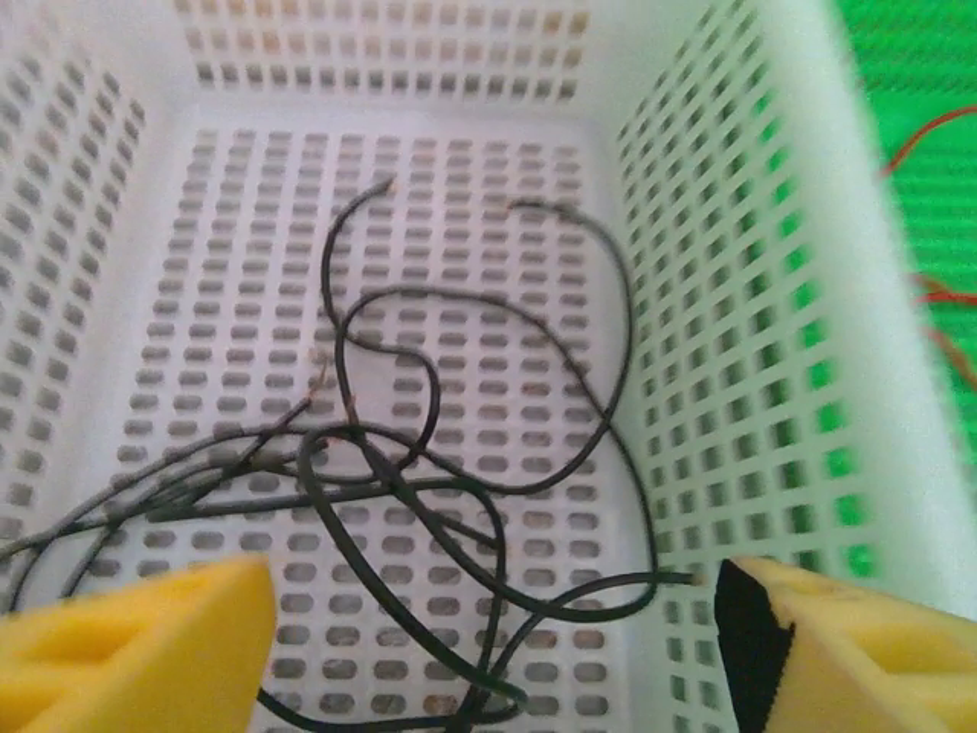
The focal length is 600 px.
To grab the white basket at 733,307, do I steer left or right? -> Right, that's it.
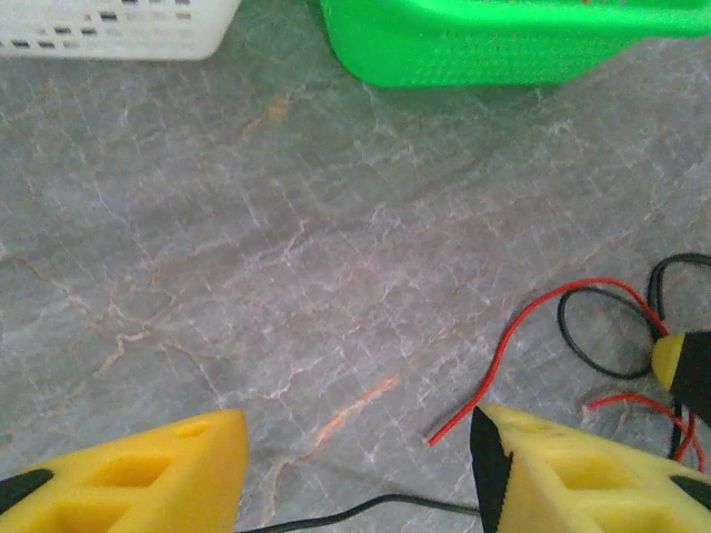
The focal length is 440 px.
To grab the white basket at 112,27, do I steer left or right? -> Left, that's it.
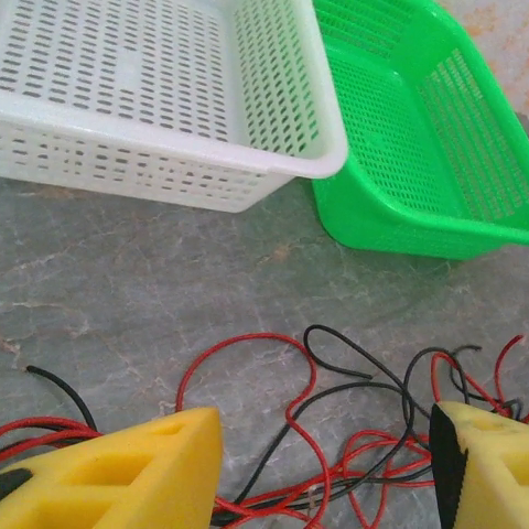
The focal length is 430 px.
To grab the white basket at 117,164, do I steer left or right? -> Left, that's it.
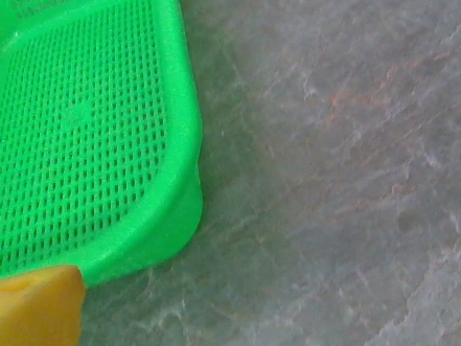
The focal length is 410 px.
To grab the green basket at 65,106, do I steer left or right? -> Left, that's it.
